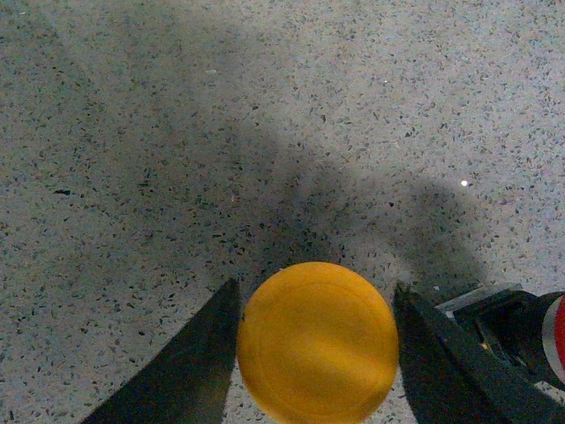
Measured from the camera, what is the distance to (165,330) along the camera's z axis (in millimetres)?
146

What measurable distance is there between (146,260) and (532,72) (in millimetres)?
234

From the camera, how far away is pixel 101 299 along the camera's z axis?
5.82 inches

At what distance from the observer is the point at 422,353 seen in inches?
3.24

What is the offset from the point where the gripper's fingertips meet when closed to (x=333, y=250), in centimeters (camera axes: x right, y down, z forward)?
(1.4, -0.6, 5.9)

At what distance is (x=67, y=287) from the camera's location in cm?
14.8

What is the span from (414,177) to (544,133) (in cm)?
8.2

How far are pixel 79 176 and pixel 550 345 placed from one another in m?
0.187

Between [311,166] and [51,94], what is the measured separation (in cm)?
13.5

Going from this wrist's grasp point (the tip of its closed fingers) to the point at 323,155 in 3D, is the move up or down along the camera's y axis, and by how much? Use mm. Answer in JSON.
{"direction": "up", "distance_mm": 52}

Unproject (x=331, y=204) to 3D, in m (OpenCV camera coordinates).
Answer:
(0.023, -0.006, 0.168)

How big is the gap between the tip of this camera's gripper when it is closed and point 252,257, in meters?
0.060

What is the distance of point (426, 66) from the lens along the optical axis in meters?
0.198

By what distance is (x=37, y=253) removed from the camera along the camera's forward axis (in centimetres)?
15.1

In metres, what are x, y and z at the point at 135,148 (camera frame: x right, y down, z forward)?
(-0.071, -0.033, 0.169)

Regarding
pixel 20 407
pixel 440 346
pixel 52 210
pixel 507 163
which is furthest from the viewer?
pixel 507 163

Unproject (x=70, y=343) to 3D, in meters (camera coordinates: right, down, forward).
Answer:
(-0.086, 0.051, 0.142)

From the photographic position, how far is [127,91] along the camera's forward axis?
0.587ft

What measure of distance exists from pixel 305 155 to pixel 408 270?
7.3cm

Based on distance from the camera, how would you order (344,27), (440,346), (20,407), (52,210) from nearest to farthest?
(440,346) < (20,407) < (52,210) < (344,27)

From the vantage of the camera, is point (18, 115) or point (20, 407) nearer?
point (20, 407)

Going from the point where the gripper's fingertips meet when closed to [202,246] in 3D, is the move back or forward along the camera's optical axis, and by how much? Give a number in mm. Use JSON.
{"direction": "forward", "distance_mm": 55}

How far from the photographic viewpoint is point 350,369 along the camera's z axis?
0.080 metres

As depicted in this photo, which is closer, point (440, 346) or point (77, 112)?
point (440, 346)

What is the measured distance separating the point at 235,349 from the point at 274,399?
18mm

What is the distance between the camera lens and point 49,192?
0.159m

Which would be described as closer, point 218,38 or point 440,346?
point 440,346
